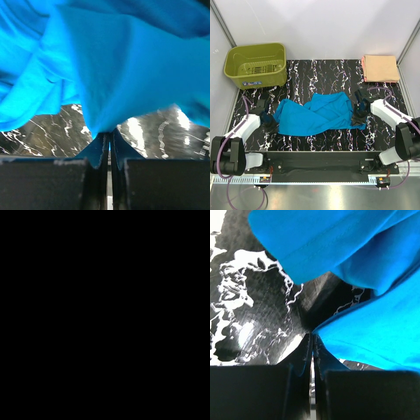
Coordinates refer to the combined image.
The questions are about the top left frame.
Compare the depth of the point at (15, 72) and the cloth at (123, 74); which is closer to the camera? the cloth at (123, 74)
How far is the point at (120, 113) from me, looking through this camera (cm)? approx. 13.6 cm
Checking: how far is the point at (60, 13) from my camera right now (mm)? approx. 117 mm
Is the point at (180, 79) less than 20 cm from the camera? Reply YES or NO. YES
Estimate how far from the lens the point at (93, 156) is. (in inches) approx. 3.2 in
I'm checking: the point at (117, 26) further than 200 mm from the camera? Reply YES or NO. NO
